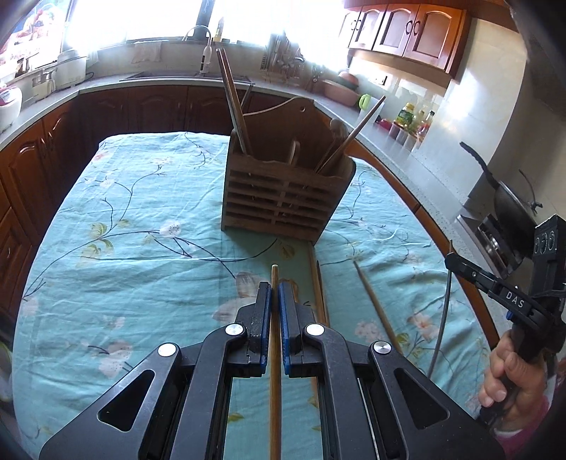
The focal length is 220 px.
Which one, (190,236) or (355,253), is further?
(355,253)

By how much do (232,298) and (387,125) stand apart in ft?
4.588

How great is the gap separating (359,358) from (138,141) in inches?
21.49

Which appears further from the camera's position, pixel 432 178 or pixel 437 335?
pixel 432 178

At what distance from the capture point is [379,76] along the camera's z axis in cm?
119.3

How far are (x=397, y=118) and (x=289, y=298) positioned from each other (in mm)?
1399

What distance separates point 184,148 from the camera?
0.428 metres

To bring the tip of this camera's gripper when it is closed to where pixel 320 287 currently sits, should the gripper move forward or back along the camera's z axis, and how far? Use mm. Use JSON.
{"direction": "forward", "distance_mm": 136}

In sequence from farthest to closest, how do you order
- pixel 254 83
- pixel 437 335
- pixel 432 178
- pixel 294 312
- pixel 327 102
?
pixel 327 102 > pixel 254 83 > pixel 432 178 > pixel 437 335 > pixel 294 312

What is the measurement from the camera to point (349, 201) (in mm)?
439

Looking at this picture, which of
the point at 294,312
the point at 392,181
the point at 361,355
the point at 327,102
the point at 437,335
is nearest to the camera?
the point at 361,355

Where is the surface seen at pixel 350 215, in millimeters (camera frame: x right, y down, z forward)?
(149, -32, 401)

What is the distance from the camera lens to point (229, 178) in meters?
0.241

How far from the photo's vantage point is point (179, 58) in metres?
1.086

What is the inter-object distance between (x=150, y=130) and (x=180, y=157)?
35.67 inches

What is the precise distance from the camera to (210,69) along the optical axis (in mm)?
1180

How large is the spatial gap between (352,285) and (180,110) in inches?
46.66

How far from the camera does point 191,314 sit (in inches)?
8.00

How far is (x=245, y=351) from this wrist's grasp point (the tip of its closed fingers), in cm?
6.2

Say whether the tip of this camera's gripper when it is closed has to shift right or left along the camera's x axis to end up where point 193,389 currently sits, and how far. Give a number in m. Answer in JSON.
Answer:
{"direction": "left", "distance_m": 0.021}

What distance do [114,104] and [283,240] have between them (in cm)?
125.2

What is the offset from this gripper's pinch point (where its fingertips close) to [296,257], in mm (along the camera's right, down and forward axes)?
(34, -1, 164)

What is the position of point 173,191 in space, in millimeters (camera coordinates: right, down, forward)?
(-160, -65, 324)

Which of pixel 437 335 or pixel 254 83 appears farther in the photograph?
pixel 254 83

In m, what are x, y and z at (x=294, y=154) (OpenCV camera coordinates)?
(0.023, -0.082, 0.221)

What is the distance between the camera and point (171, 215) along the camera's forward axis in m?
0.288

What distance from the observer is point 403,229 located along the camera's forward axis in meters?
0.424
